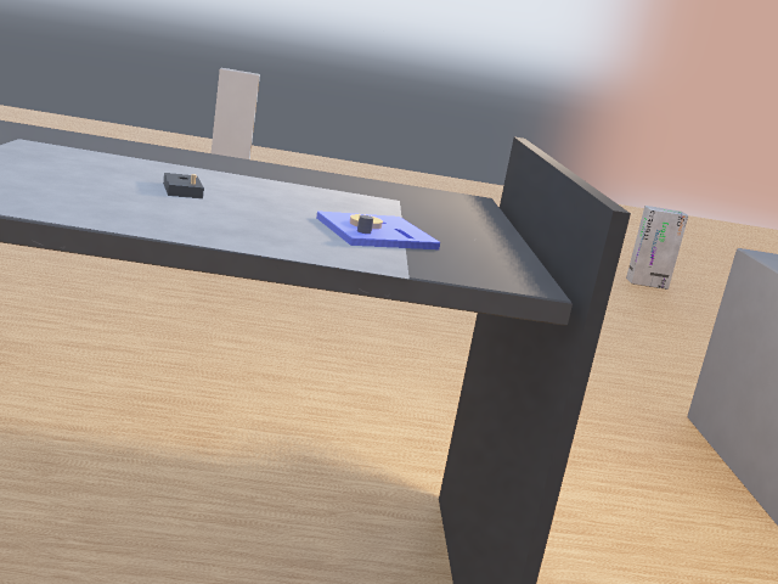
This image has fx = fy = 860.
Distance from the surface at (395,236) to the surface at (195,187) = 28.4 cm
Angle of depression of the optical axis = 17 deg
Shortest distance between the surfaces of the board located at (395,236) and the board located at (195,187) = 15.5 cm
